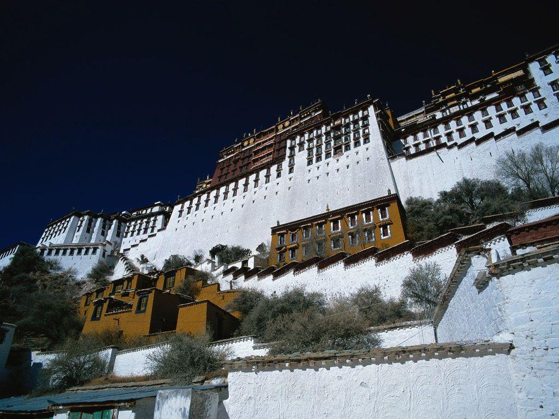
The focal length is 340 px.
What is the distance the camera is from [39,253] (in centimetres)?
5291

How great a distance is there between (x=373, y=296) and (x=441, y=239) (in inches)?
166

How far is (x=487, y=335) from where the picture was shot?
663 centimetres

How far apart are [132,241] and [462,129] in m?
53.0

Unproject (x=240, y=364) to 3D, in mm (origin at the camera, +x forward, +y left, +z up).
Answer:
(8203, 935, -3706)

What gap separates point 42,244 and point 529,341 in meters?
75.3

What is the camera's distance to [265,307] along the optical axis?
1845 cm

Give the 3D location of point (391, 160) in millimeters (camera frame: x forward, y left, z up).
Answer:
(34656, -11351, 4943)

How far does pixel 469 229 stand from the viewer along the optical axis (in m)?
16.0

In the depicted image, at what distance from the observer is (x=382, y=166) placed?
33812 millimetres

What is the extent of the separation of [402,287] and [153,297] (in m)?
15.2

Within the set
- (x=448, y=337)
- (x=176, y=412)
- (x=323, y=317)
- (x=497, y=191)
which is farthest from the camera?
(x=497, y=191)

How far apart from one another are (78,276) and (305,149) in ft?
127

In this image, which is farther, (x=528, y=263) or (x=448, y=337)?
(x=448, y=337)

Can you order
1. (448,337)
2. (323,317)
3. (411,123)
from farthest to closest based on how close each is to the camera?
(411,123)
(323,317)
(448,337)

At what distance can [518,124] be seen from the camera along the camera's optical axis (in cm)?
3112

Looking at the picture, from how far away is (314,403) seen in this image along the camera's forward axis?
7.13m

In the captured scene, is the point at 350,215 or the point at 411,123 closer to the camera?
the point at 350,215

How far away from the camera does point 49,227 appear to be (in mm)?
70375

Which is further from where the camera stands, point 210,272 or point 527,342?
point 210,272

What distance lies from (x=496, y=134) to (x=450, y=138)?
14.5 feet

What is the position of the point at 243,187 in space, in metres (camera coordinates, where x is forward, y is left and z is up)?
(45.00, 4.77, 2.83)

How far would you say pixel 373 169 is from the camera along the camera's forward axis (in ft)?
112
